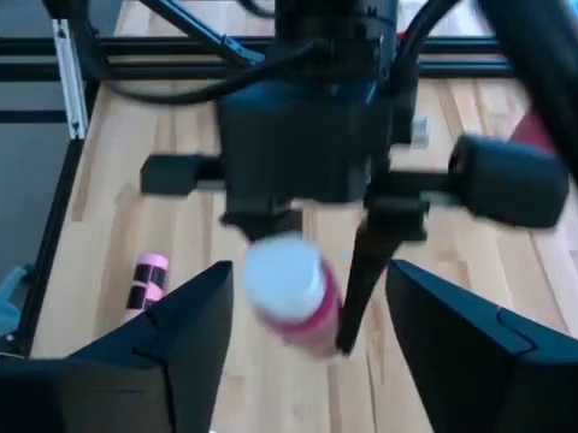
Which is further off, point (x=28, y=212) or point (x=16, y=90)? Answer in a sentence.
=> Seen from the camera, of point (x=28, y=212) and point (x=16, y=90) the further one is point (x=16, y=90).
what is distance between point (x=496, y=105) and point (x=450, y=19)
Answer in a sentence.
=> The distance of point (x=496, y=105) from point (x=450, y=19) is about 7.3 inches.
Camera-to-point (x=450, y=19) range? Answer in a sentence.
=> In this image, the depth of point (x=450, y=19) is roughly 26.0 inches.
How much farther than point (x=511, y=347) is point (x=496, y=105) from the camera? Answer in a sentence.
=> Depth-wise, point (x=496, y=105) exceeds point (x=511, y=347) by 20.7 inches.
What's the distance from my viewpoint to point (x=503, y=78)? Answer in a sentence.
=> The camera is separated from point (x=503, y=78) by 24.1 inches.
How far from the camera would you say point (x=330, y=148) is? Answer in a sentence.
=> Seen from the camera, point (x=330, y=148) lies at a depth of 4.8 inches.
